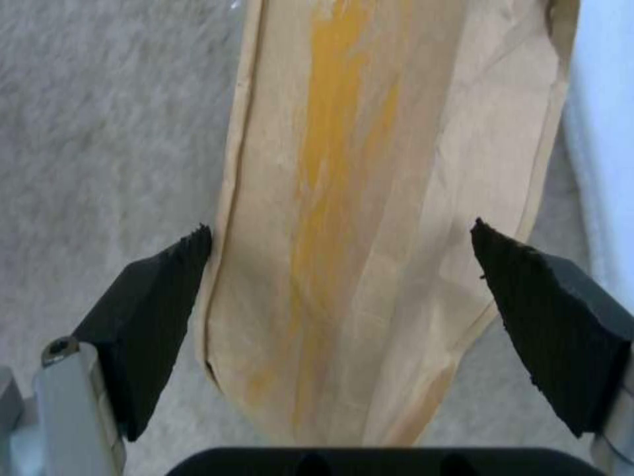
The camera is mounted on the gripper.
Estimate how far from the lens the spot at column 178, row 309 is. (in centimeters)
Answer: 10.3 centimeters
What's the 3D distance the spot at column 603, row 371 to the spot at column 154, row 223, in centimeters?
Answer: 19.2 centimeters
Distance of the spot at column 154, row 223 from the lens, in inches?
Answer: 7.1 inches
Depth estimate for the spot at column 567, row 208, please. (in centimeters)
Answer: 13.4 centimeters
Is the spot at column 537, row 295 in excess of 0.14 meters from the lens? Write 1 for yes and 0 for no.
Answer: 0
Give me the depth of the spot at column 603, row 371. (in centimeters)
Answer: 7.3 centimeters
